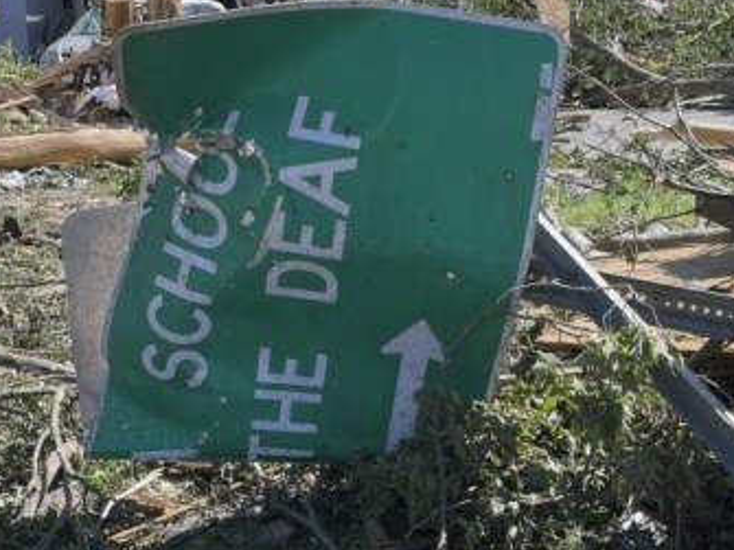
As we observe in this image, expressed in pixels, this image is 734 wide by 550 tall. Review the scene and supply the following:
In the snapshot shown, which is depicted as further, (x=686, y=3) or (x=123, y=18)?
(x=123, y=18)

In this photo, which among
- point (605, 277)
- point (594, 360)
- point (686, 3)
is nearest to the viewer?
point (594, 360)

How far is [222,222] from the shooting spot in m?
3.97

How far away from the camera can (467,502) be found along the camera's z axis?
3773 millimetres

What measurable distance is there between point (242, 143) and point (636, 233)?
2.19m

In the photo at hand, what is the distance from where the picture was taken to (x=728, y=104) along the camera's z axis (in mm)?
14582

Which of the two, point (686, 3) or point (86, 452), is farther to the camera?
point (686, 3)

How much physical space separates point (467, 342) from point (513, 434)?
12.6 inches

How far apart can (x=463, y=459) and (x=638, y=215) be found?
192 centimetres

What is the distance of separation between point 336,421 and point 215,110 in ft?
3.25

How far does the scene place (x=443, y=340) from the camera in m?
4.05

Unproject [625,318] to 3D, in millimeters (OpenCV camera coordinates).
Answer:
(698, 118, 3689)

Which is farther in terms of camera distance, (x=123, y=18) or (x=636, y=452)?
(x=123, y=18)

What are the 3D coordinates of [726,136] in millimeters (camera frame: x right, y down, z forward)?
(2669, -1026, 10158)

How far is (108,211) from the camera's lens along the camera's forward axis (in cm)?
407

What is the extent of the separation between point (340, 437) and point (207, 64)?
1.17 metres

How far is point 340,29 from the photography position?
3902 mm

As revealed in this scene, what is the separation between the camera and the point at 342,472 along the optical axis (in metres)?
4.16

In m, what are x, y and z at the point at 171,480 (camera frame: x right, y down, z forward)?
(-0.66, 0.70, 4.58)

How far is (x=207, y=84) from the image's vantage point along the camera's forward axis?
400 cm

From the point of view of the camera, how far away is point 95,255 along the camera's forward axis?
411 centimetres

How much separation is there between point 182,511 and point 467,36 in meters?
1.72

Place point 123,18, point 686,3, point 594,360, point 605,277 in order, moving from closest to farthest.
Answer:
point 594,360 → point 605,277 → point 686,3 → point 123,18
